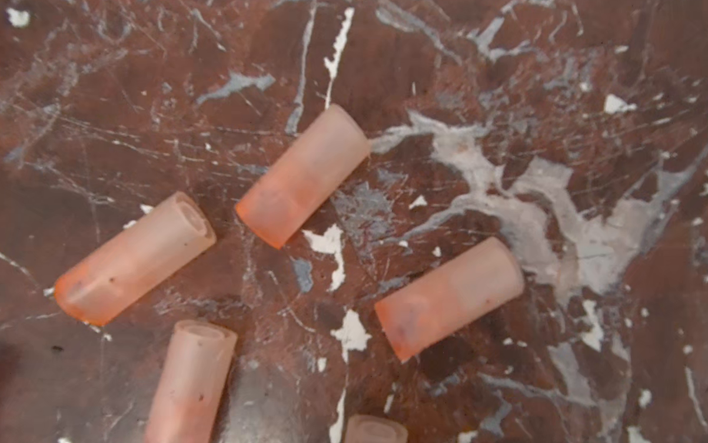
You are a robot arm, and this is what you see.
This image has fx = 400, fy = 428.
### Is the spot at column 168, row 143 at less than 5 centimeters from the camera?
No

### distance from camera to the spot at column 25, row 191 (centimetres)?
12.0 centimeters

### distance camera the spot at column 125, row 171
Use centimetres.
11.8 centimeters

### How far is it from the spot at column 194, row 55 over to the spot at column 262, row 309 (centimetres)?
7.0 centimeters

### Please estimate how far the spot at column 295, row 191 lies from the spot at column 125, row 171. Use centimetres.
5.2 centimeters

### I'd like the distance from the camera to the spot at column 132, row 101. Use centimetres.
12.0 centimeters

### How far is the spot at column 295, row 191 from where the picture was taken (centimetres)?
10.2 centimeters

